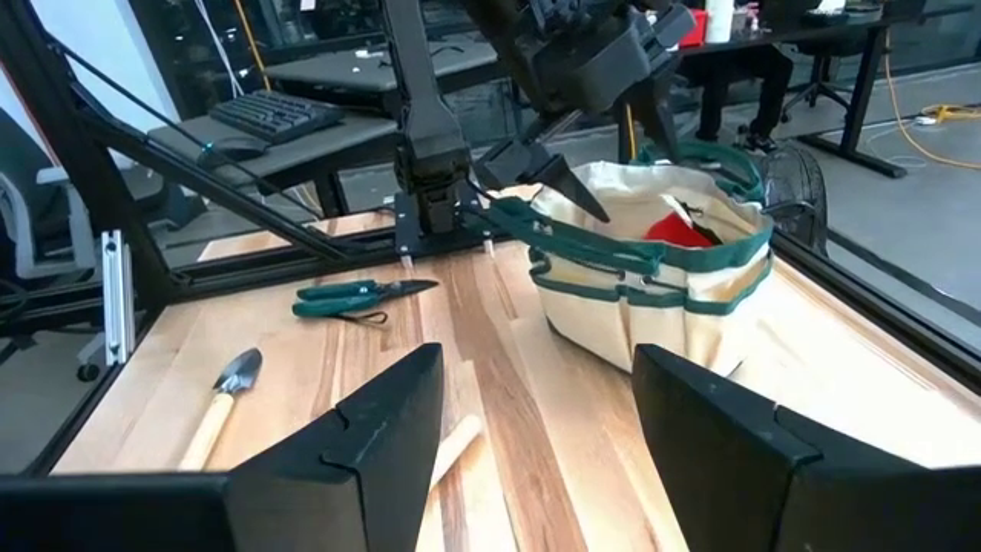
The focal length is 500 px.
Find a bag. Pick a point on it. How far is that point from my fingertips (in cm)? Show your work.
Where the fingertips would meet: pixel (548, 360), depth ≈ 10.9 cm
Bag: pixel (632, 292), depth ≈ 35.8 cm
Ahead = object depth - fingertip depth = 35.8 - 10.9 = 24.9 cm
Right of the fingertips ≈ 8.5 cm
Down from the fingertips ≈ -0.7 cm
Total distance = √(ahead² + right² + down²) = √(24.9² + 8.5² + (-0.7)²) = 26.3 cm
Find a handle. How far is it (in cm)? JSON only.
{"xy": [219, 408], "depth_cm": 43.8}
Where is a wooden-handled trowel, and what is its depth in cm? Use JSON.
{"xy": [236, 381], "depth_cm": 46.9}
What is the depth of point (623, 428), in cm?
38.4
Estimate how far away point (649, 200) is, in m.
0.451
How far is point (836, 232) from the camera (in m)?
2.193
